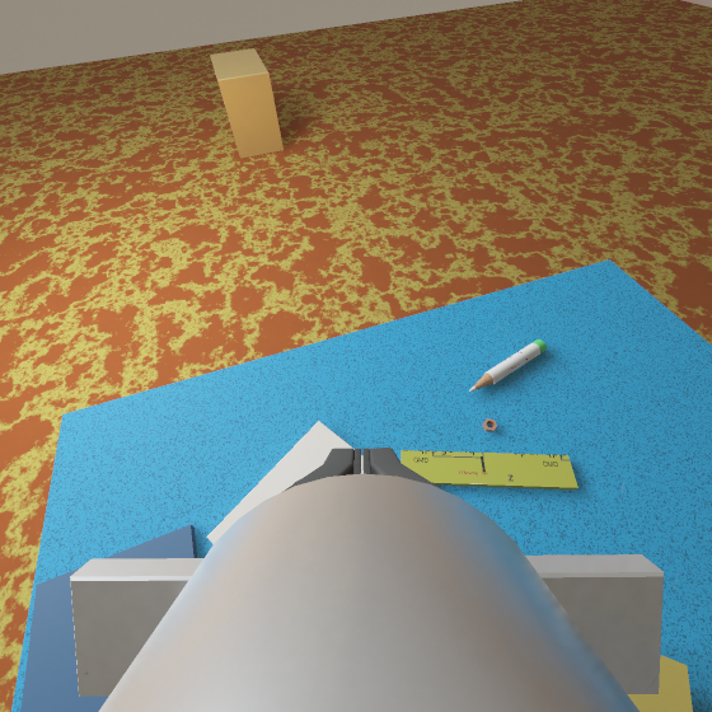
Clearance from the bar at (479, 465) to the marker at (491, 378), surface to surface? approx. 5.4 centimeters
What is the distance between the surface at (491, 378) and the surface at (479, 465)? approx. 7.9 centimeters
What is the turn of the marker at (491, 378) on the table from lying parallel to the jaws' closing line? approx. 32°
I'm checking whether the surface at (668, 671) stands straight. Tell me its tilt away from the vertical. approx. 90°
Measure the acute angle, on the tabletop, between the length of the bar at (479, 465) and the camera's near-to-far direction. approx. 84°
